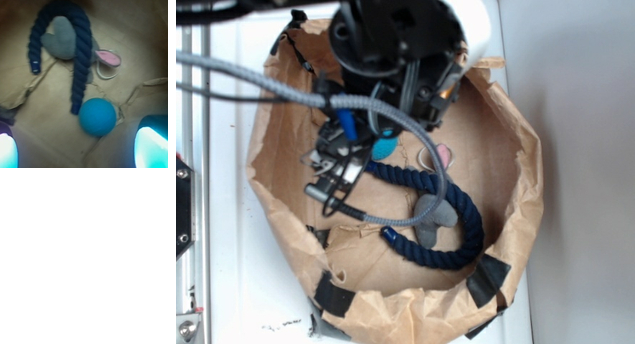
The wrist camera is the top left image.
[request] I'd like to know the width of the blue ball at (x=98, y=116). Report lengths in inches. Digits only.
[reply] 1.6
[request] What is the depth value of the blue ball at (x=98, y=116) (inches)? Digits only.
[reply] 6.4
